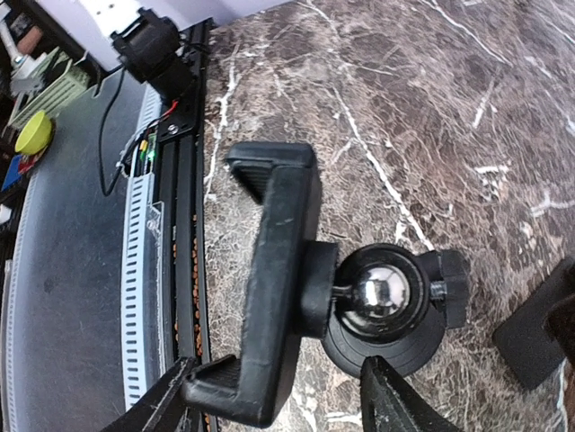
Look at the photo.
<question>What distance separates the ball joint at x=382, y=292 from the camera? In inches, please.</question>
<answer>3.0</answer>
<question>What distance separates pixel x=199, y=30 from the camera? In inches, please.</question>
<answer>20.6</answer>
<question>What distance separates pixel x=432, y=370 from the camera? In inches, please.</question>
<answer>8.6</answer>
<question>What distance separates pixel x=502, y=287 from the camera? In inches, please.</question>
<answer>8.7</answer>
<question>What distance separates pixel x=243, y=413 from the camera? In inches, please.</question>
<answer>2.5</answer>
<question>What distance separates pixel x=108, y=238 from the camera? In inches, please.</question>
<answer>15.3</answer>
